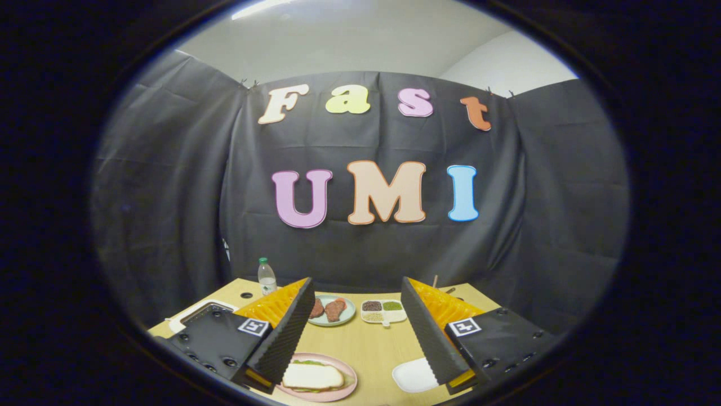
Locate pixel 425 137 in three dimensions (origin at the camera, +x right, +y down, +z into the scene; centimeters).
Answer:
(29.9, -41.2, 81.6)

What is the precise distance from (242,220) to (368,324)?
822 mm

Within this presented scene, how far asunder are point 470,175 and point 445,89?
2.107 ft

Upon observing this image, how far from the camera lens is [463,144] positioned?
806 millimetres

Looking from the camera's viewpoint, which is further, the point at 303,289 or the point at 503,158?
the point at 503,158

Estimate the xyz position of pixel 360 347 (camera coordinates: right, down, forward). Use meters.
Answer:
(-0.012, 0.445, 0.383)

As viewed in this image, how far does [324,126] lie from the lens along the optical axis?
2.740 feet

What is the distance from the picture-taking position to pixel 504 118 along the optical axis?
2.486 feet

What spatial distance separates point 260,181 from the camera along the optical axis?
32.73 inches

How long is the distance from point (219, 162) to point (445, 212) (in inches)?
49.94

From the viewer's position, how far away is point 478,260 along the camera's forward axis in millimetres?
791

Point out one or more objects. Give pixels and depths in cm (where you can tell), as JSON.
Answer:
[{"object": "small clear bottle", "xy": [266, 277]}, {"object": "white divided dish", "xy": [384, 311], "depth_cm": 57.5}, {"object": "pale green plate", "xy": [350, 313], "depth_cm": 56.0}, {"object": "white tray", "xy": [411, 376]}, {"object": "pale wooden table", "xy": [366, 344], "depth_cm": 40.1}, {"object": "pink plate", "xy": [346, 370]}]

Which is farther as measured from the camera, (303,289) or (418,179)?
(418,179)

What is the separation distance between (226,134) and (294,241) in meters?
0.867

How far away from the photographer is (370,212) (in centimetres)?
82.3

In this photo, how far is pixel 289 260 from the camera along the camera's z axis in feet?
2.717

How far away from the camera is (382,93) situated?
32.66 inches
